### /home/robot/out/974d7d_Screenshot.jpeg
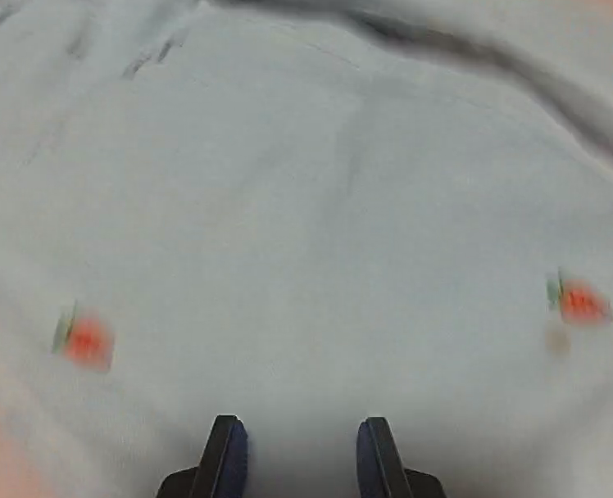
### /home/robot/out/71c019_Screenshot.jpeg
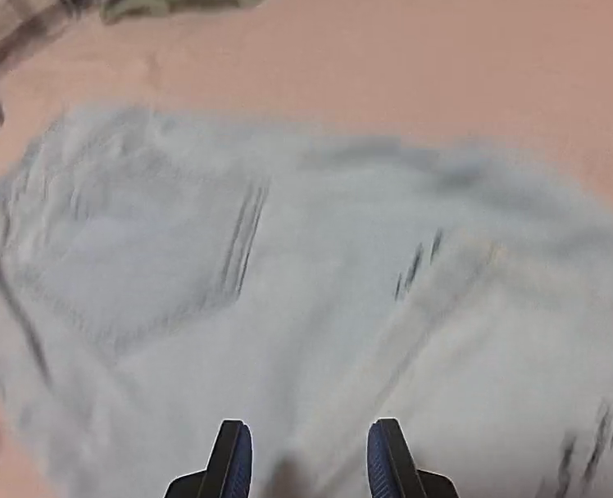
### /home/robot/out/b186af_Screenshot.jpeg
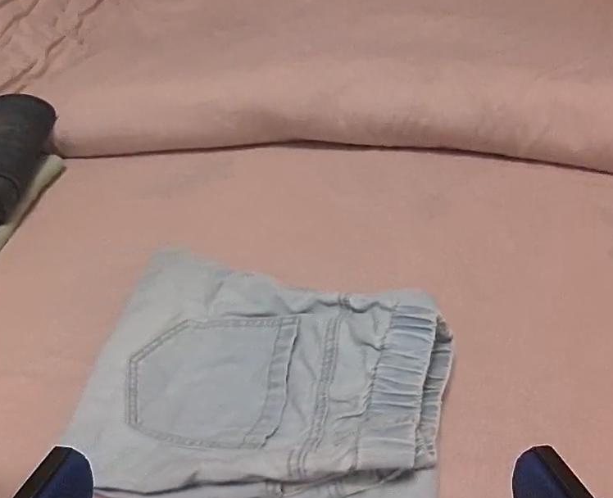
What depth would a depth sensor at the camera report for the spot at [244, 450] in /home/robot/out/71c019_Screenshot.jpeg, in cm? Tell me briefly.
The depth is 11 centimetres.
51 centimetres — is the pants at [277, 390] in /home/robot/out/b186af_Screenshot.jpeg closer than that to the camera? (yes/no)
Yes.
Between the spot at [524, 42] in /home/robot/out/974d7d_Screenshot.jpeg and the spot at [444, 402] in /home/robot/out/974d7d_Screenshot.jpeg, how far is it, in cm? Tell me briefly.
I'd say 20 centimetres.
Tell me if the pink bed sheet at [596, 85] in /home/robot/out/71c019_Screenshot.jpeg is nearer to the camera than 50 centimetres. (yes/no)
Yes.
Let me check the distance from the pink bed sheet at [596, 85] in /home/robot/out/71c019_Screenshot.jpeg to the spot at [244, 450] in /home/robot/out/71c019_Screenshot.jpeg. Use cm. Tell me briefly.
Around 28 centimetres.
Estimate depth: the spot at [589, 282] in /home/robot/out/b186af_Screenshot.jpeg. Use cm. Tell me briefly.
The camera is 38 centimetres from the spot at [589, 282] in /home/robot/out/b186af_Screenshot.jpeg.
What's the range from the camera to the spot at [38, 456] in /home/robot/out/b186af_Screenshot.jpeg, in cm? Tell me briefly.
The spot at [38, 456] in /home/robot/out/b186af_Screenshot.jpeg sits about 31 centimetres away.
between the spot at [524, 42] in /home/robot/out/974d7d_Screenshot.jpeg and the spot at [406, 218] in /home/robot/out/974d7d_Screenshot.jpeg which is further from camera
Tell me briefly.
The farther one is the spot at [524, 42] in /home/robot/out/974d7d_Screenshot.jpeg.
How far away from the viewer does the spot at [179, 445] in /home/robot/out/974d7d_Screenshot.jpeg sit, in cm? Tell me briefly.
I'd estimate 11 centimetres.
